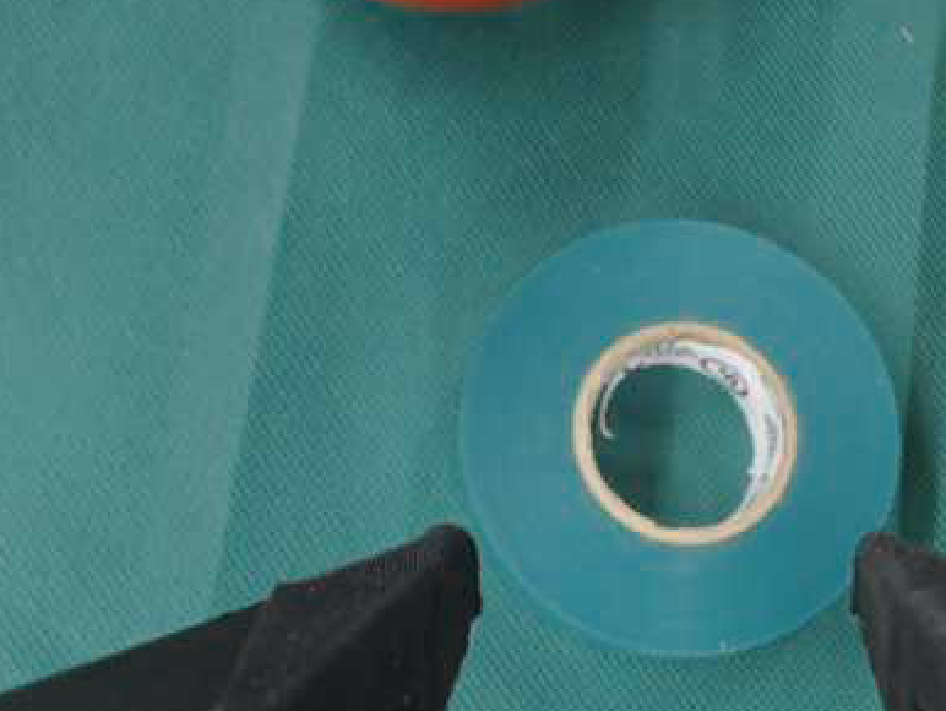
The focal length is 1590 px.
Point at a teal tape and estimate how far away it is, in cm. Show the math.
Position in the image: (660, 596)
Edges: (571, 621), (787, 253)
Apparent size = sqrt((787 - 571)^2 + (621 - 253)^2) = 427 px
True size ≈ 7.1 cm
Depth = focal length * true size / apparent size = 1590 * 7.1 / 427 = 26.4 cm
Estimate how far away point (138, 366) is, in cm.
25.8
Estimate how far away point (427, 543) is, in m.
0.144
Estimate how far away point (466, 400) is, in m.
0.249
